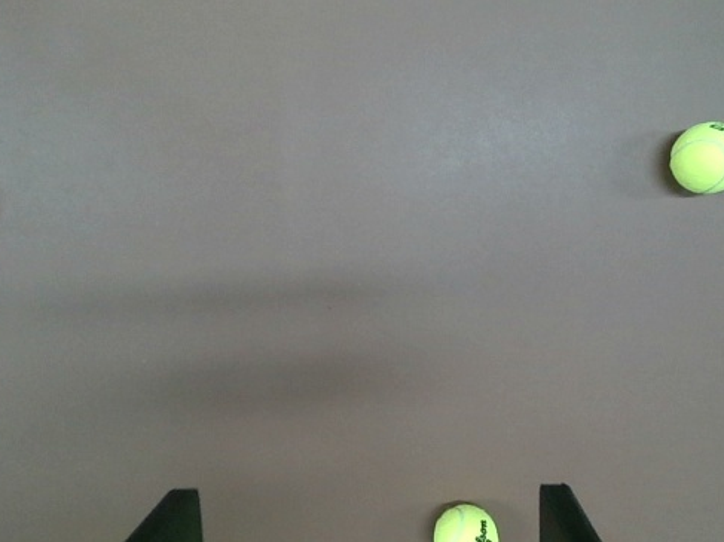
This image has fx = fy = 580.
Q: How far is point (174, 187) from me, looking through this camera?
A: About 23.5 in
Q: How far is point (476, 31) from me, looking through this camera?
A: About 21.8 in
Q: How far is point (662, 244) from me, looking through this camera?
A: About 22.2 in
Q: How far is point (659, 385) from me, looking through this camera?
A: About 22.9 in
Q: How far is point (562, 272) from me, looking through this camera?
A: About 22.7 in
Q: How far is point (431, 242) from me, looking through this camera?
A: About 23.0 in
